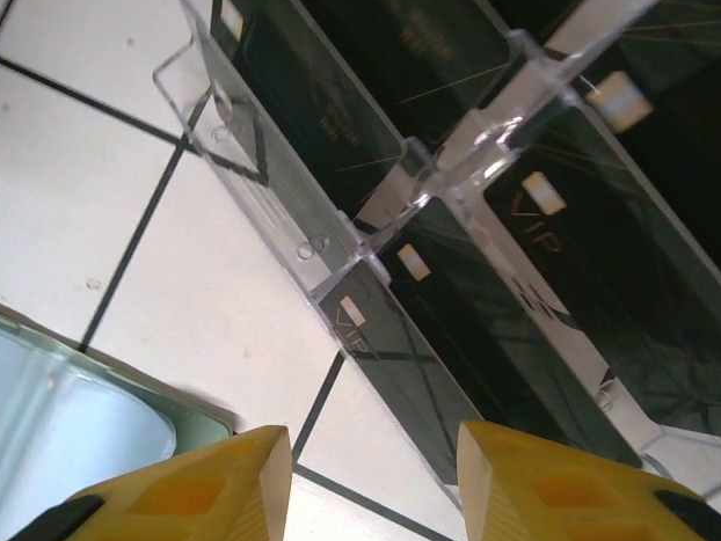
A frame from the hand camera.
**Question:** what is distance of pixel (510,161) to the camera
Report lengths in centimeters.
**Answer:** 12.0

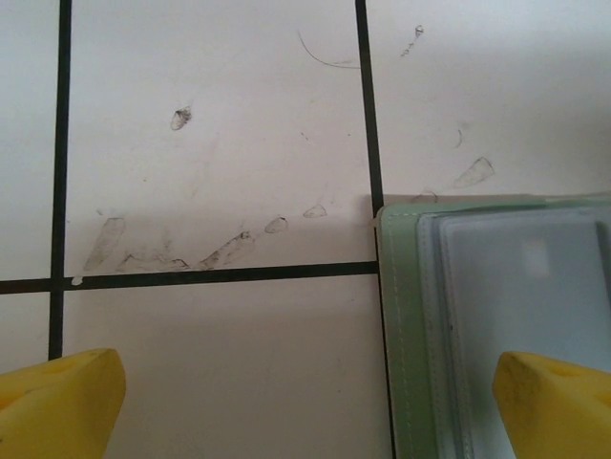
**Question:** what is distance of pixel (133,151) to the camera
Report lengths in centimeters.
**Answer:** 11.9

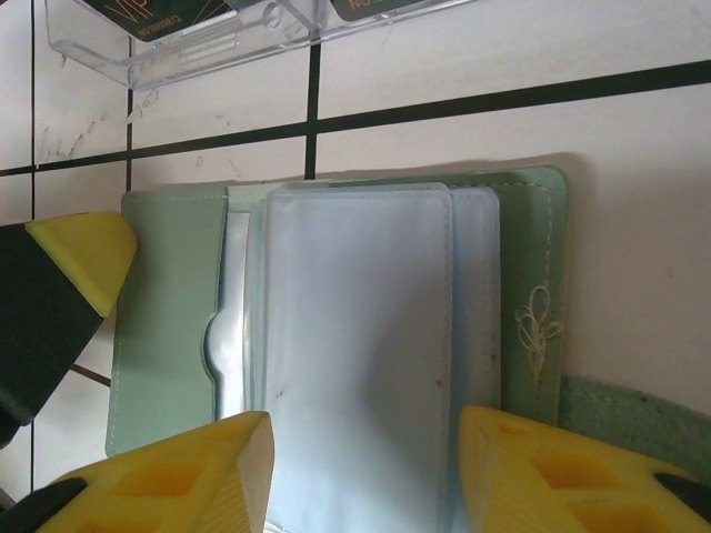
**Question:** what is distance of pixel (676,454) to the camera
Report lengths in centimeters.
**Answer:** 7.8

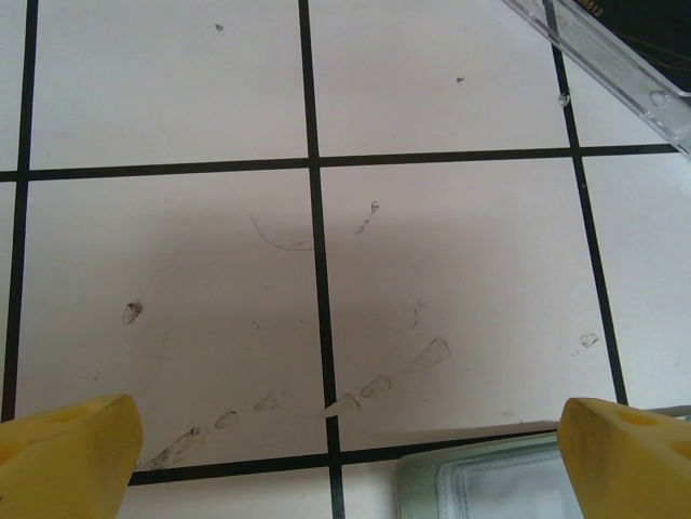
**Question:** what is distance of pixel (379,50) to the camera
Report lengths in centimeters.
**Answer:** 16.4

